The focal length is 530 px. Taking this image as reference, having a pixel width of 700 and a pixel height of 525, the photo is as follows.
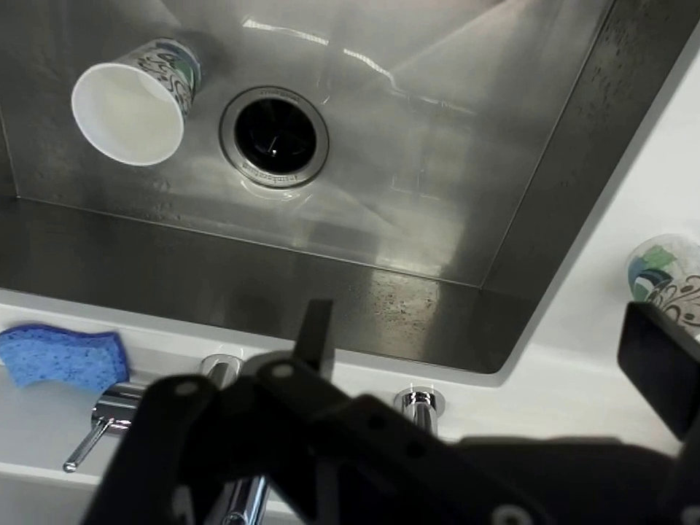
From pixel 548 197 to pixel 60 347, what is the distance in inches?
19.57

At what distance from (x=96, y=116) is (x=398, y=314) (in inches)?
14.27

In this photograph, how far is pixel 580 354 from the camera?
50.7 centimetres

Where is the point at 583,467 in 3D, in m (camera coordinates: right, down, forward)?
(0.039, 0.034, 0.087)

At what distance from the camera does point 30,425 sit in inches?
20.41

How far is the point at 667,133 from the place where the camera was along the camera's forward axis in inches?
14.37

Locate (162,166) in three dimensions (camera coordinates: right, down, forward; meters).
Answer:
(-0.212, -0.109, 0.619)

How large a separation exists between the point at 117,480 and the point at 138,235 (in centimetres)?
59.6

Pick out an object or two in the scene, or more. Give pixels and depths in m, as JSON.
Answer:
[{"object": "sink", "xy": [415, 146], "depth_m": 0.585}]

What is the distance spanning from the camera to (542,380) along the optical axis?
0.535 metres

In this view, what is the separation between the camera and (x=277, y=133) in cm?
59.0

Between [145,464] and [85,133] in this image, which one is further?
[85,133]

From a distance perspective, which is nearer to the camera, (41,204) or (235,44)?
(235,44)

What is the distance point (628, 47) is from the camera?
0.429 meters

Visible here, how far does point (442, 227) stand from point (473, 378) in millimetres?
186

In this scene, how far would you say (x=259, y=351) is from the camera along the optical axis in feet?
1.744

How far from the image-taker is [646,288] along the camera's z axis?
39.4cm
